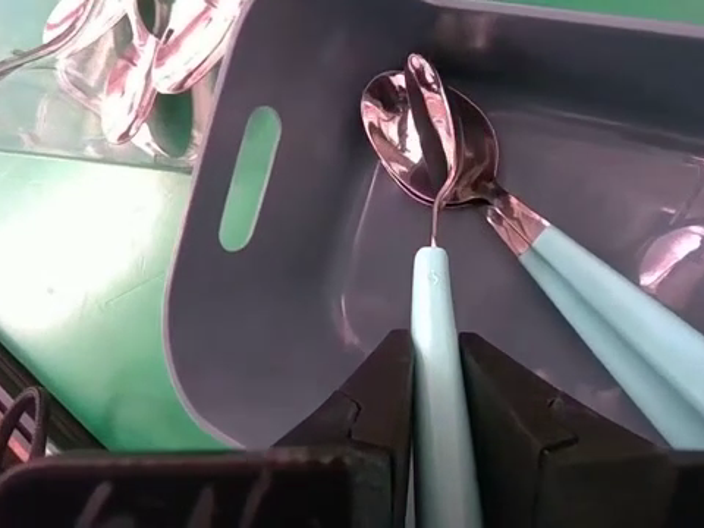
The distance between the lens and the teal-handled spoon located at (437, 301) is 10 cm.
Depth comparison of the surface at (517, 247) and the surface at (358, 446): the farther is the surface at (517, 247).
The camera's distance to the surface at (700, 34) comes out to 11 cm.
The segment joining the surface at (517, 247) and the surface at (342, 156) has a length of 8 cm.
